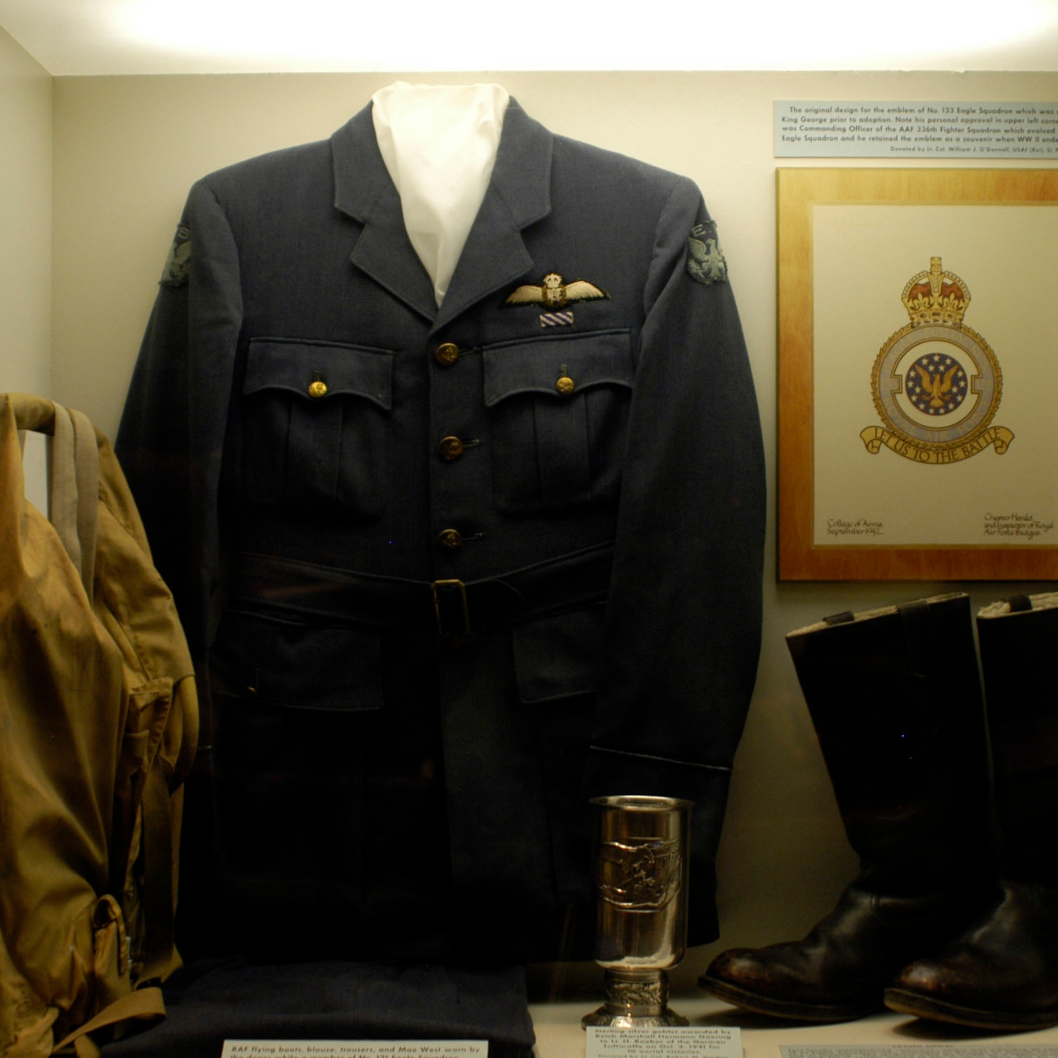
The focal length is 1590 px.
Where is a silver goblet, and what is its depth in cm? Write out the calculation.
Location: (639, 906)
Edge pixels: (634, 1024), (644, 797)
Span in pixels = sqrt((644 - 634)^2 + (1024 - 797)^2) = 227 px
Real span: about 17.5 cm
Distance from the camera = focal length * real span / span in pixels = 1590 * 17.5 / 227 = 122.6 cm
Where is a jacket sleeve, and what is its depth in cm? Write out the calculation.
Location: (684, 546)
Edge pixels: (696, 194), (696, 943)
Span in pixels = 943 - 194 = 749 px
Real span: about 61.8 cm
Distance from the camera = focal length * real span / span in pixels = 1590 * 61.8 / 749 = 131.2 cm
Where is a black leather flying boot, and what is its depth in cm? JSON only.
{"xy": [1048, 823], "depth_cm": 131.2}
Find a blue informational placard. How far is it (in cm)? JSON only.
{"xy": [939, 129], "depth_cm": 133.4}
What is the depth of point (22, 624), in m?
1.141
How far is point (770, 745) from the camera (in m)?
1.347
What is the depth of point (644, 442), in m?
1.315
